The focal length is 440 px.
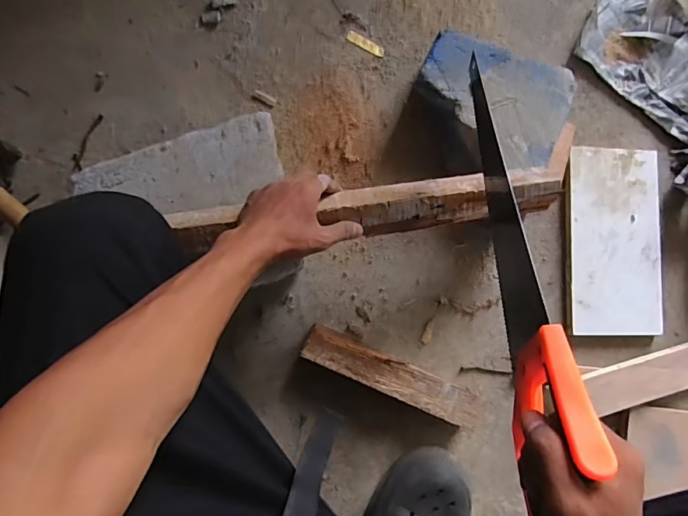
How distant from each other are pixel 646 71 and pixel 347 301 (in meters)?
0.57

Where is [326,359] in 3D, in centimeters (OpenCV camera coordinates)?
(-2.0, 12.9, 56.6)

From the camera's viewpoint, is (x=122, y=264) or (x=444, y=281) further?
(x=444, y=281)

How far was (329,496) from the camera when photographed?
1.959ft

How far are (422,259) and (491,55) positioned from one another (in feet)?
0.94

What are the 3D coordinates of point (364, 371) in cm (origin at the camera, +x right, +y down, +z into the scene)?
(2.8, 14.6, 56.8)

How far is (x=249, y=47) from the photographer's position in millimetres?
634

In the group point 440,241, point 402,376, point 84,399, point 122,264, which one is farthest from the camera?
point 440,241

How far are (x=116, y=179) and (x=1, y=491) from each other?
0.42 m

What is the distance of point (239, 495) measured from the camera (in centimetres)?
33.2

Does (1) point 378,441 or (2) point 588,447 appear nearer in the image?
(2) point 588,447

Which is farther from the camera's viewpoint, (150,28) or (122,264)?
(150,28)

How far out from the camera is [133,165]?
545mm

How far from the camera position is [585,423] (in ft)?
0.88

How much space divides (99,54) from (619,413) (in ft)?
2.86

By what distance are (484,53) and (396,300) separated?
349mm

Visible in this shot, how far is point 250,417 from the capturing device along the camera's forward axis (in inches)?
14.86

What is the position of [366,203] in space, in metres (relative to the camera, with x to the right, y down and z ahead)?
(0.026, -0.061, 0.492)

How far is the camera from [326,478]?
23.69 inches

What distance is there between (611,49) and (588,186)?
218 millimetres

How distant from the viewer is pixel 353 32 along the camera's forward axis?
638mm

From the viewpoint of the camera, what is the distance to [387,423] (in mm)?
613

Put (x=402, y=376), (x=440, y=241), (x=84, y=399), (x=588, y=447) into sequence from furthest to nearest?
(x=440, y=241), (x=402, y=376), (x=588, y=447), (x=84, y=399)
